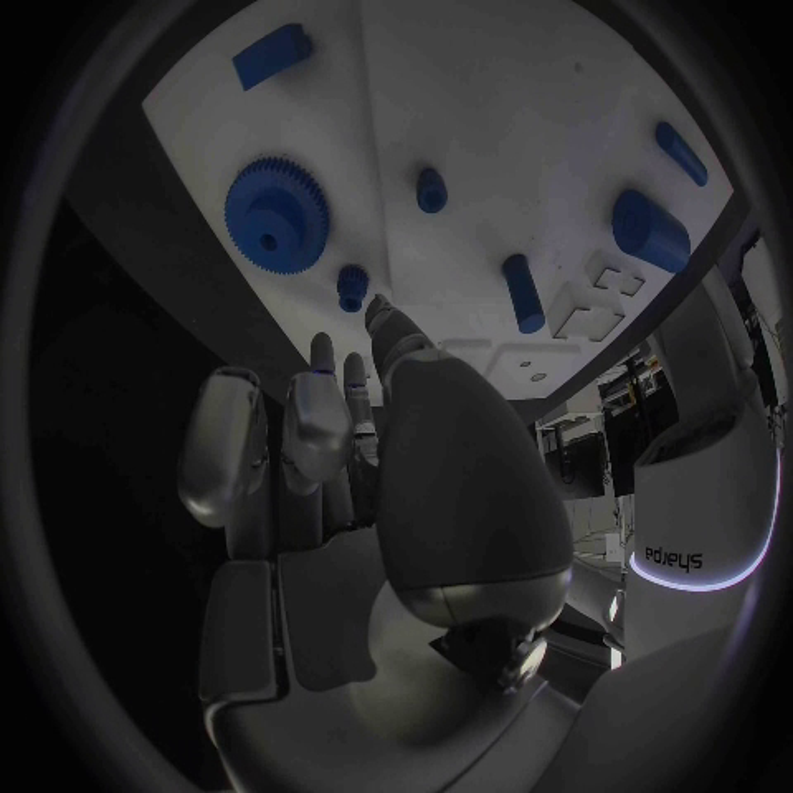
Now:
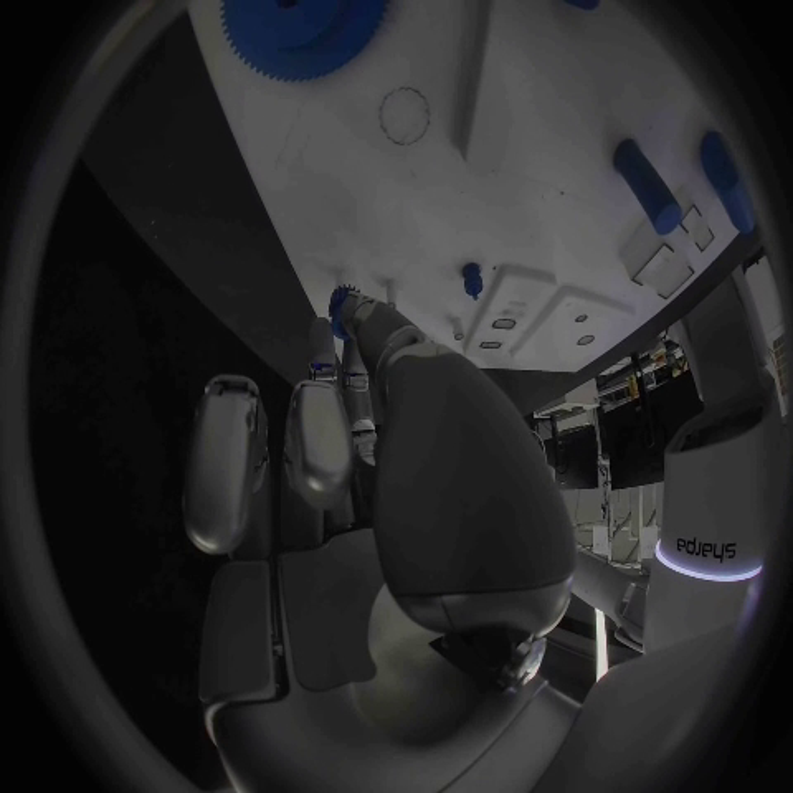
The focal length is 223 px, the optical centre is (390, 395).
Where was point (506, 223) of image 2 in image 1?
[437, 319]
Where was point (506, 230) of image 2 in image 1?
[439, 322]
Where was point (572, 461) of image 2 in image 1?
[578, 471]
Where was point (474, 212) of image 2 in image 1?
[412, 317]
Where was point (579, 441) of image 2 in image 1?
[584, 451]
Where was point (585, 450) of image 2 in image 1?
[590, 459]
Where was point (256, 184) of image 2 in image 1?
[269, 312]
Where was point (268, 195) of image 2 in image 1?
[278, 318]
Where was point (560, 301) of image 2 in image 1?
[500, 356]
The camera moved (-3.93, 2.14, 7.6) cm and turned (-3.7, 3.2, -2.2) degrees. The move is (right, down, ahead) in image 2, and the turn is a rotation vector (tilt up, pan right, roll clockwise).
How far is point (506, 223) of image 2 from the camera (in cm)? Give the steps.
In image 1: (437, 319)
Lens distortion: too large to triangulate
Depth ≈ 11.4 cm
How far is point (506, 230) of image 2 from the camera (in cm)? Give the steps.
In image 1: (439, 322)
Lens distortion: too large to triangulate
Depth ≈ 11.8 cm
